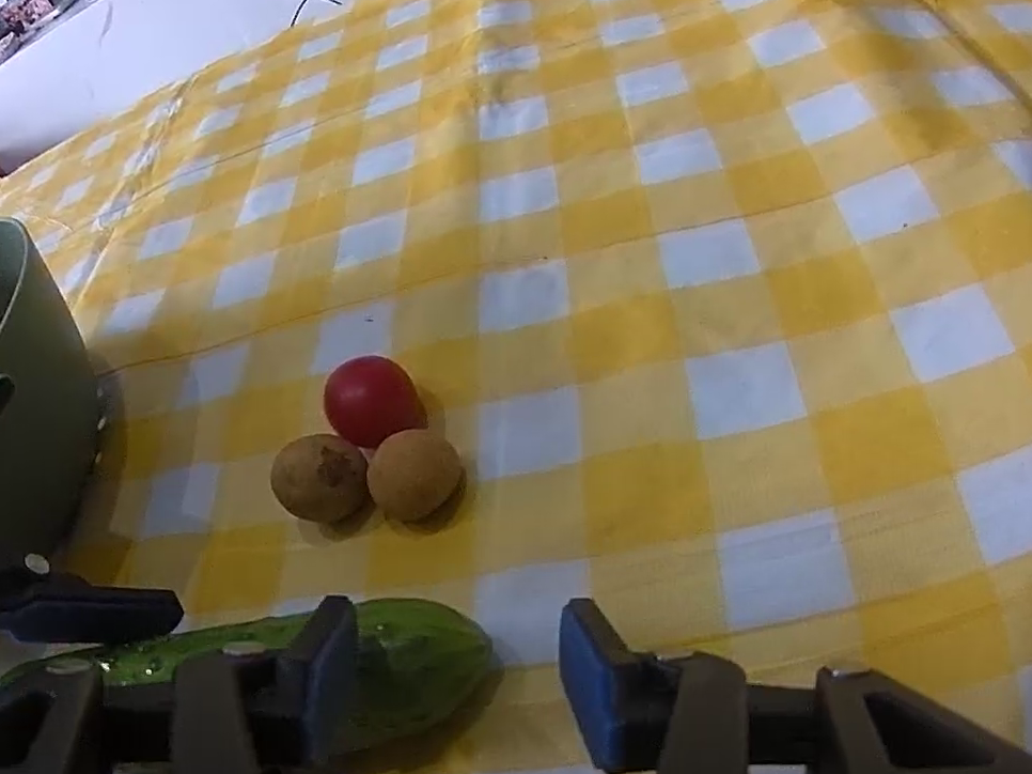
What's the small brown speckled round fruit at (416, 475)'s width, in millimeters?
26 mm
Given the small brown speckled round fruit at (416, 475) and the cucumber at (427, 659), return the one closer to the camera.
The cucumber
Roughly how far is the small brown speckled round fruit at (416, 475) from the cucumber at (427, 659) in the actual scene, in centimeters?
6.4 cm
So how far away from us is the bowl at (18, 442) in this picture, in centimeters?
24.0 cm
